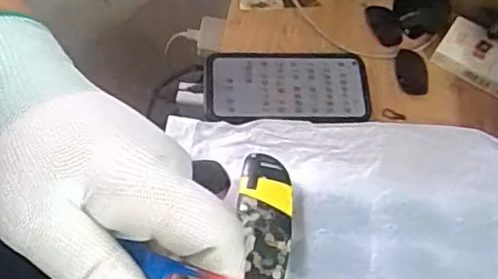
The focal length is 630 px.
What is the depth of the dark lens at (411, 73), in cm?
64.5
